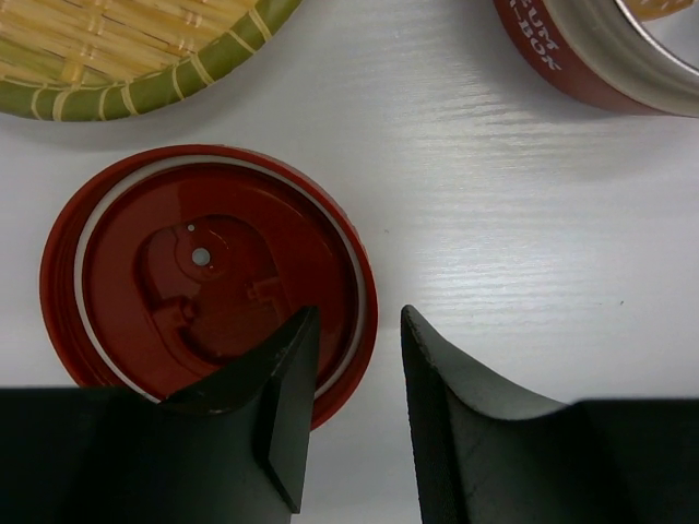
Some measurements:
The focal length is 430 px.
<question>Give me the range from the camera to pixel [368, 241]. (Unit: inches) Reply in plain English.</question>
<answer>Pixel [368, 241] appears at a camera distance of 6.2 in.</answer>
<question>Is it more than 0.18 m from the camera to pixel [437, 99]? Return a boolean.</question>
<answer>False</answer>
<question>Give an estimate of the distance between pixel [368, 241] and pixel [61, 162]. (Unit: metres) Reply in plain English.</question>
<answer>Pixel [368, 241] and pixel [61, 162] are 0.112 m apart.</answer>
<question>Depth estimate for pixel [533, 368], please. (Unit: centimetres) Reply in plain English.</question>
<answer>In this image, the depth of pixel [533, 368] is roughly 17.6 cm.</answer>
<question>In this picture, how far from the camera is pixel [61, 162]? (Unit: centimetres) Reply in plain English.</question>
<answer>Along the camera's viewing axis, pixel [61, 162] is 14.8 cm out.</answer>
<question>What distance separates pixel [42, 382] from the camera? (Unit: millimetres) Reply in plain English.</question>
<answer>Pixel [42, 382] lies at roughly 175 mm from the camera.</answer>
